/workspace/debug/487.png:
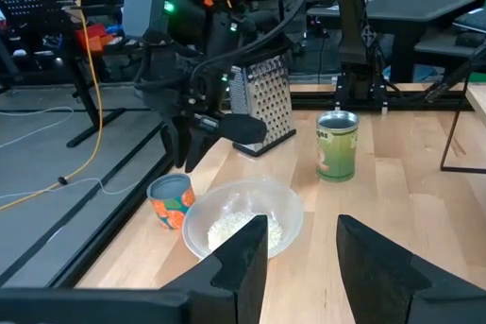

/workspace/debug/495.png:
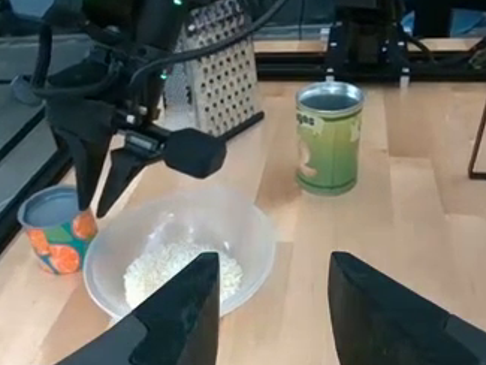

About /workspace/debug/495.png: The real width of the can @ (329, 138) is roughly 5.9 cm.
